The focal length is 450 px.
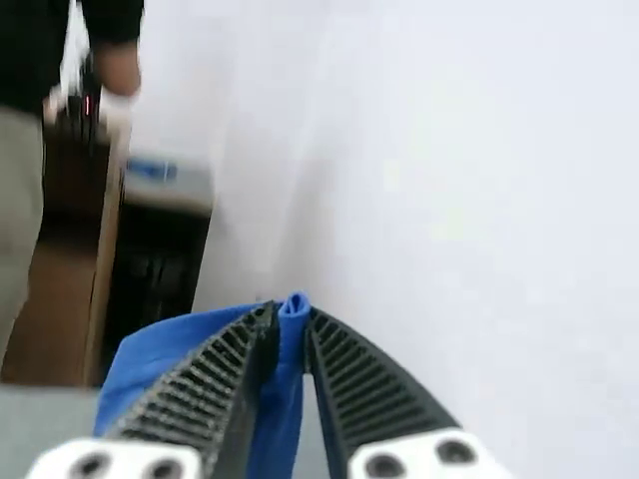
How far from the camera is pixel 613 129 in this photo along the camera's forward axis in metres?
0.477

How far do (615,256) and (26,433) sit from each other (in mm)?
668

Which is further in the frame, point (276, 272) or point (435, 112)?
point (276, 272)

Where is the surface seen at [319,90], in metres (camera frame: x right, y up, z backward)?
(0.014, 0.421, -1.327)

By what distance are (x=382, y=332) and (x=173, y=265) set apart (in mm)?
862

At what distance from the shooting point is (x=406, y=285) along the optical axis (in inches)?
31.33

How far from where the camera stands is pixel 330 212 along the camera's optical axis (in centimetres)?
111.0

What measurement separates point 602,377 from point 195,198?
114.1cm

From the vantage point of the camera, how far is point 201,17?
1456 millimetres

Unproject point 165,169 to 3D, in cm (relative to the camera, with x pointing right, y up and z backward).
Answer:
(-49.4, 21.6, -150.6)

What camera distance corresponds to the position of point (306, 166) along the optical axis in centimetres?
131.3

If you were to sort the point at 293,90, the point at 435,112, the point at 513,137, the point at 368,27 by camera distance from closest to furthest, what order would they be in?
the point at 513,137
the point at 435,112
the point at 368,27
the point at 293,90

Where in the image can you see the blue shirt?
(160, 350)

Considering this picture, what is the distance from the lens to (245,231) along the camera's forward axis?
1520 mm

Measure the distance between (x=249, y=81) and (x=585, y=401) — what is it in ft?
4.204

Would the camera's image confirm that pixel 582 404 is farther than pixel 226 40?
No

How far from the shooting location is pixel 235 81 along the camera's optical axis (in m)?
1.482

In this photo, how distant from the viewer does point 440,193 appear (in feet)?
2.419
